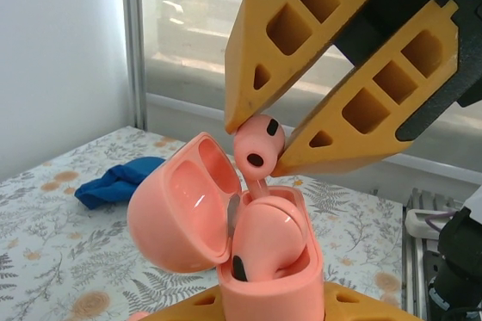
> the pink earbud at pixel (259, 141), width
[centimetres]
1.2 centimetres
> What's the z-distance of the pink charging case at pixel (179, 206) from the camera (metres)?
0.060 metres
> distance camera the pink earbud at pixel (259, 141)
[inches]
3.6 inches
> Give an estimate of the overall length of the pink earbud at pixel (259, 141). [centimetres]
2.0 centimetres
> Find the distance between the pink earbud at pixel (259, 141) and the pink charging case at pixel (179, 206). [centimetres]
3.7 centimetres
